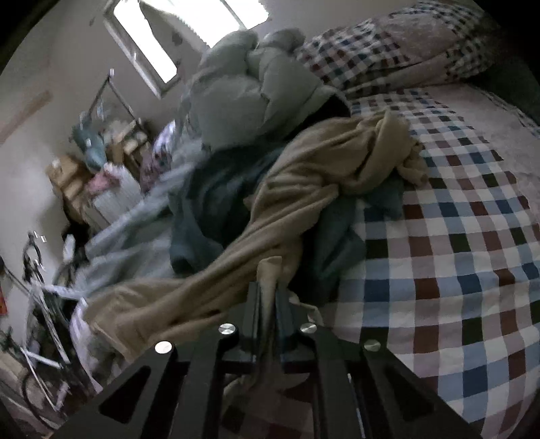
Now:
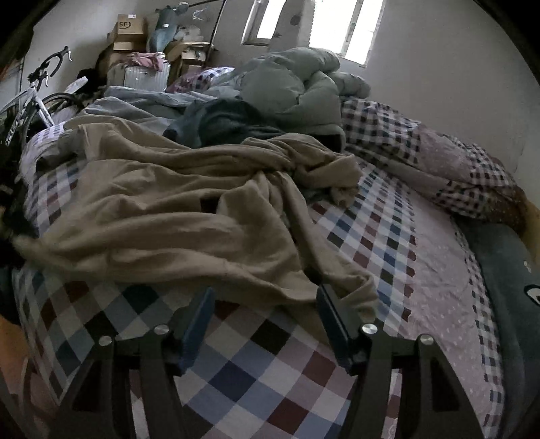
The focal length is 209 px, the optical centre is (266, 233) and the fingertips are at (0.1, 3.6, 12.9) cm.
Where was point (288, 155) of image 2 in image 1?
[325, 185]
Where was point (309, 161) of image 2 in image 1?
[353, 164]
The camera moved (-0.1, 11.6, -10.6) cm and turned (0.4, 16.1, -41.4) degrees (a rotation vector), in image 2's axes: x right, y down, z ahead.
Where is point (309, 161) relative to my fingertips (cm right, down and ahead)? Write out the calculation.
In image 1: (353, 164)
Lens distortion: too large to triangulate
Depth by eye ≈ 33.2 cm
Right of the camera ≈ 7.4 cm
Down from the camera ≈ -12.2 cm
Offset = (right, down, depth) − fingertips = (7.4, -12.2, 33.2) − (0.1, 3.6, 12.9) = (7.3, -15.8, 20.3) cm
Between the fingers? no
